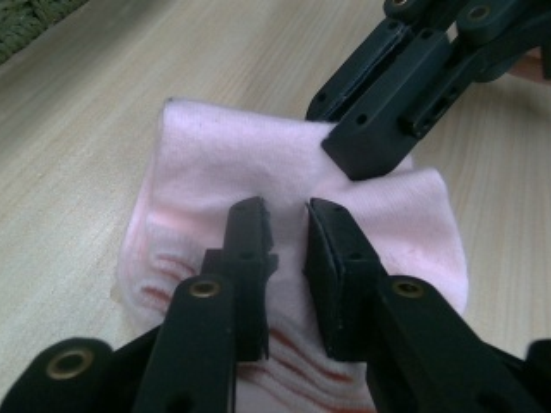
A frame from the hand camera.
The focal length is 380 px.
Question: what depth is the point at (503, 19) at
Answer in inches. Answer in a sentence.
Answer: The estimated depth of the point at (503, 19) from the camera is 3.5 inches.

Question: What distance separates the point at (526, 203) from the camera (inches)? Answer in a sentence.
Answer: The point at (526, 203) sits 6.8 inches from the camera.

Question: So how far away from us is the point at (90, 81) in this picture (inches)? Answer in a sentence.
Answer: The distance between the lens and the point at (90, 81) is 5.0 inches.

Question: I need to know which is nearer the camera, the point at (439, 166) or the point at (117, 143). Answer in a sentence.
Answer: Of the point at (439, 166) and the point at (117, 143), the one in front from the camera's view is the point at (117, 143).

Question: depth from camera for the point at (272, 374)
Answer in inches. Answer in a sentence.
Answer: From the viewpoint of this photo, the point at (272, 374) is 3.3 inches away.

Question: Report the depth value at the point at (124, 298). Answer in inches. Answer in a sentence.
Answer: The camera sees the point at (124, 298) at a depth of 3.6 inches.

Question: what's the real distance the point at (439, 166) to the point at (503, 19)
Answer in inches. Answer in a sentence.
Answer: distance from the point at (439, 166) to the point at (503, 19) is roughly 3.2 inches

